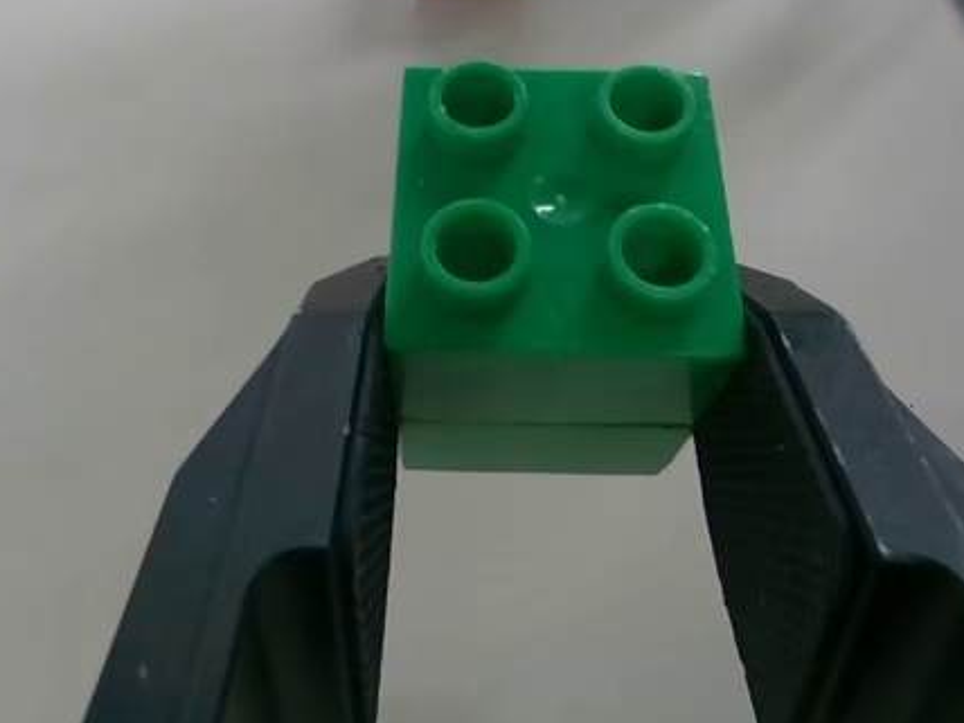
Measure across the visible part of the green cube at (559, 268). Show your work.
Real size ~ 3.3 cm
Edges: (389, 264), (738, 273)
Size in pixels = sqrt((738 - 389)**2 + (273 - 264)**2) = 349 px
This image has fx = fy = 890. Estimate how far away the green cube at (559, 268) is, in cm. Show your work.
Distance = focal length * real size / size in pixels = 890 * 3.3 / 349 = 8.4 cm
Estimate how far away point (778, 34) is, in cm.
25.9
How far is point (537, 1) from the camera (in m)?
0.278
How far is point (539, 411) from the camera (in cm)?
9.2
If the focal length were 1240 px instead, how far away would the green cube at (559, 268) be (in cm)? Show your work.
Distance = focal length * real size / size in pixels = 1240 * 3.3 / 349 = 11.7 cm
